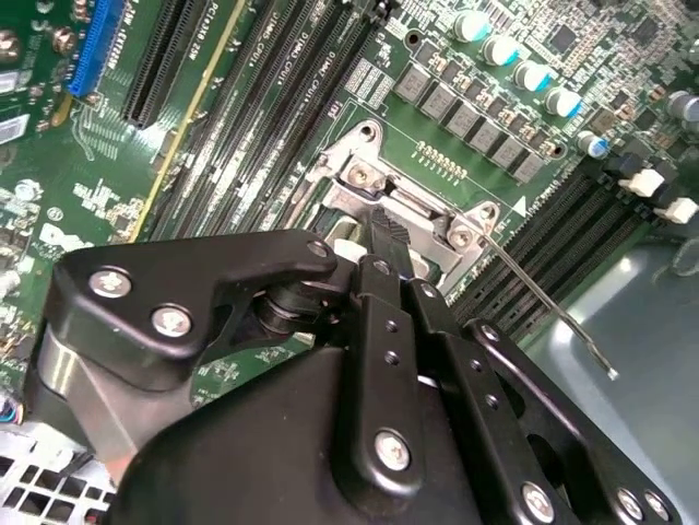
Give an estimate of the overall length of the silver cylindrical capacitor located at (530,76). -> 0.5 inches.
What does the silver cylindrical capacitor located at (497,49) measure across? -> 0.4 inches.
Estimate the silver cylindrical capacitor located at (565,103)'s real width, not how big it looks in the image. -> 0.5 inches.
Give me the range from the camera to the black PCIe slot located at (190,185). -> 6.1 inches.
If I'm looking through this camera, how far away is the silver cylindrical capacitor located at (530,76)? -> 5.3 inches.
